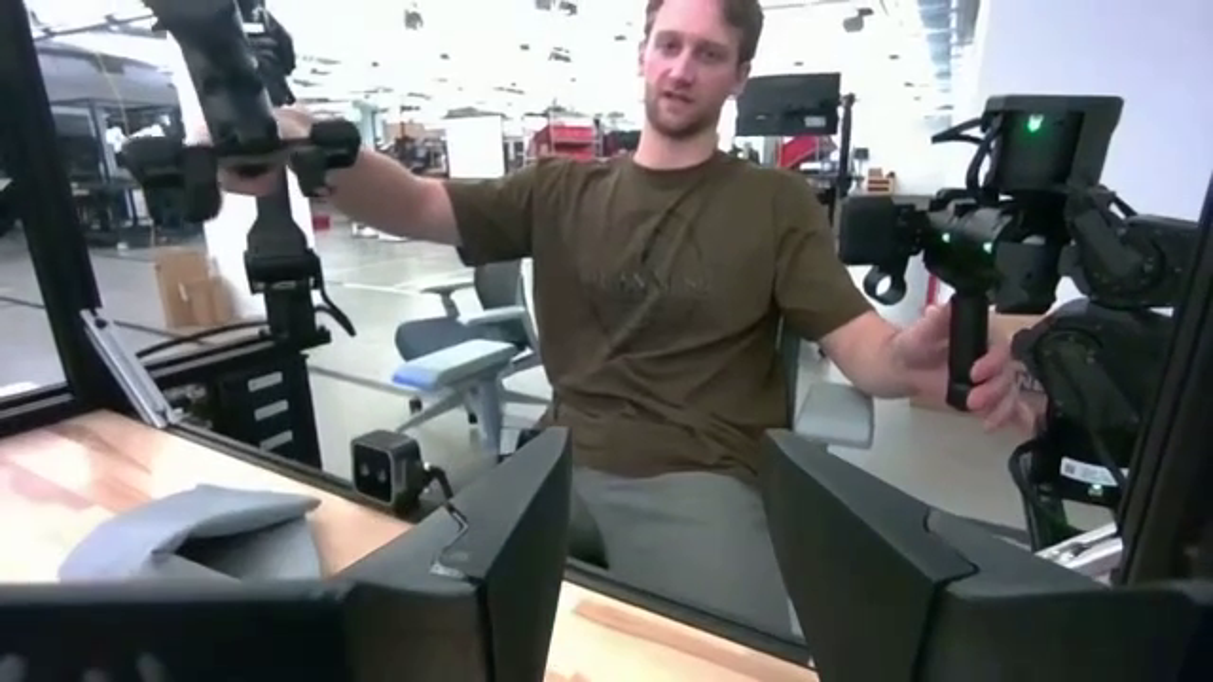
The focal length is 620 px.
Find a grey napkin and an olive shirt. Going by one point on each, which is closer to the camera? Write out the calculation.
Grey napkin: pixel (213, 531), depth ≈ 36.3 cm
Olive shirt: pixel (685, 254), depth ≈ 72.6 cm
Depths: 36.3 < 72.6
Closer: grey napkin
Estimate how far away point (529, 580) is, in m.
0.073
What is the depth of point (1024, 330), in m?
0.439
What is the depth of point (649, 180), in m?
0.747
